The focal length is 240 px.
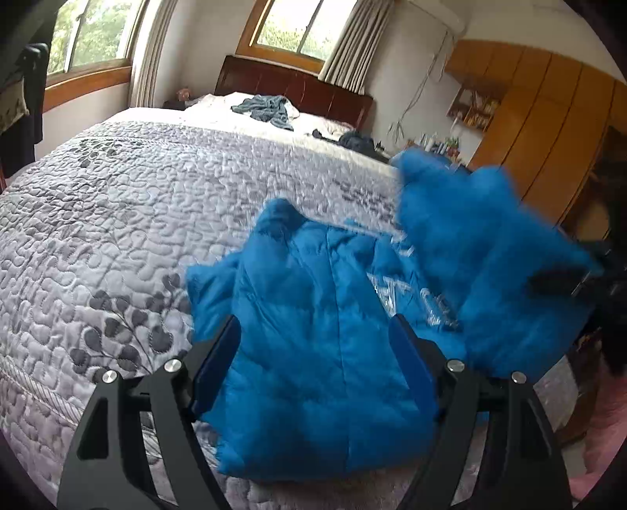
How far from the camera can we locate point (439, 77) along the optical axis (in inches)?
86.09

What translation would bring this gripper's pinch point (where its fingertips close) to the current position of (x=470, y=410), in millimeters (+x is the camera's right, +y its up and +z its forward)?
(45, -9, -83)

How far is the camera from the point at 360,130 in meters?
2.656

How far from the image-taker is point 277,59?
2.011m

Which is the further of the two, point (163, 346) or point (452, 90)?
point (452, 90)

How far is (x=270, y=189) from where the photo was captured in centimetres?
39.3

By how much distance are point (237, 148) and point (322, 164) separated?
0.683ft

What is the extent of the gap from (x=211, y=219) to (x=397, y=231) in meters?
0.332

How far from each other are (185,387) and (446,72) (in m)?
3.722

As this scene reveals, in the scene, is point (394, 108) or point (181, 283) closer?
point (181, 283)

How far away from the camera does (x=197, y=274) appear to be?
0.188 metres

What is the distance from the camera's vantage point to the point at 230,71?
198.6 centimetres

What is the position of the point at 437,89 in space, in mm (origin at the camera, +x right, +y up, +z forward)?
(1637, 2259, 2320)

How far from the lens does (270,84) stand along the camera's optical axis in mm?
2168

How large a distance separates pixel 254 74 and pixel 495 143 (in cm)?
257.4

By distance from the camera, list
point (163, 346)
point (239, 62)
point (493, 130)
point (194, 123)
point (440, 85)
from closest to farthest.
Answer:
point (163, 346) < point (194, 123) < point (493, 130) < point (239, 62) < point (440, 85)

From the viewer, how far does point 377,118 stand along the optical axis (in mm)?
2622

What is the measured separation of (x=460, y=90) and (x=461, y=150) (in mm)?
921

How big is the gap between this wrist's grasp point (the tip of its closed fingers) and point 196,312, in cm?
10.5

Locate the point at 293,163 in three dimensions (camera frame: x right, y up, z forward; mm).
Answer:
(-46, 209, 504)

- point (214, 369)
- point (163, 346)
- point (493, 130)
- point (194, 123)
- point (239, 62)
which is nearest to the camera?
point (214, 369)

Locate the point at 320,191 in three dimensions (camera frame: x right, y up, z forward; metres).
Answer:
(0.012, 0.127, 0.448)

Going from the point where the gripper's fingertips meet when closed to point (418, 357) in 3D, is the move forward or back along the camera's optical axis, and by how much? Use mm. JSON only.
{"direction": "back", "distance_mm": 50}

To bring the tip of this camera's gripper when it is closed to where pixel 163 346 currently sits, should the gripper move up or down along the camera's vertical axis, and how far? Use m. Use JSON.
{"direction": "down", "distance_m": 0.038}

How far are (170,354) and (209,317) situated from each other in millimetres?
51

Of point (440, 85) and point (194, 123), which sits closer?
point (194, 123)

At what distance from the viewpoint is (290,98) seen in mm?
2300
